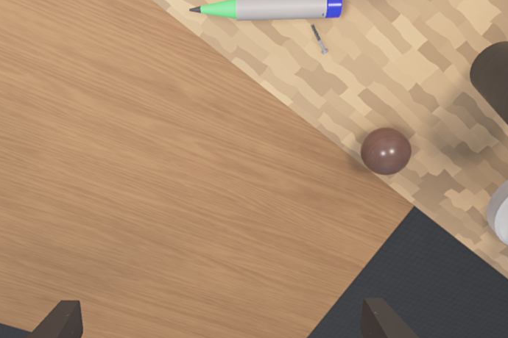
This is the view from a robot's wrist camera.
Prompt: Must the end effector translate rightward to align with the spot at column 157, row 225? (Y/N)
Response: N.

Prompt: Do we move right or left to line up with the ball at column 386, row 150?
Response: Right.

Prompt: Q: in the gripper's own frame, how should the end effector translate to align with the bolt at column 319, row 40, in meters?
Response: Right 0.080 metres, up 0.086 metres.

